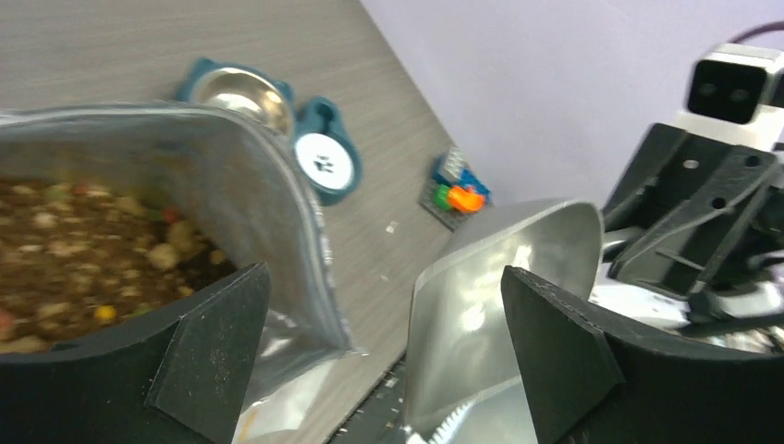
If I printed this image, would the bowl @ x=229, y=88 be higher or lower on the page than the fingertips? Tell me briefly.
The bowl @ x=229, y=88 is higher in the image.
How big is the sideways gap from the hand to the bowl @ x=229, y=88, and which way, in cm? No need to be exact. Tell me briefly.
Just about 19 centimeters to the left.
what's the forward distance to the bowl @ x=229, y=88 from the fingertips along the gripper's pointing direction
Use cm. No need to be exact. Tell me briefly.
36 centimeters along the approach axis.
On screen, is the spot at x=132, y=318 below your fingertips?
Yes.
